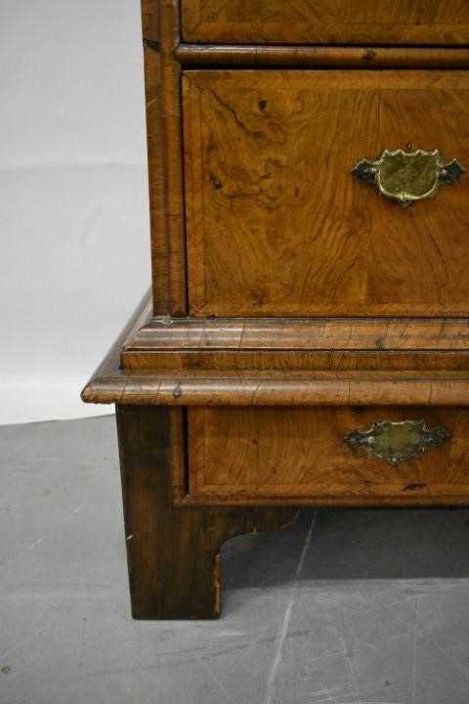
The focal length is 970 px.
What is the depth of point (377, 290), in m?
0.961
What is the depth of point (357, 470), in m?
0.995
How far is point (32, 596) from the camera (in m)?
1.102
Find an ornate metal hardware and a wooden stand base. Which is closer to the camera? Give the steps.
Ornate metal hardware: pixel (408, 174), depth ≈ 92.1 cm
Wooden stand base: pixel (173, 530), depth ≈ 102.2 cm
Compare the depths: 92.1 < 102.2
Closer: ornate metal hardware
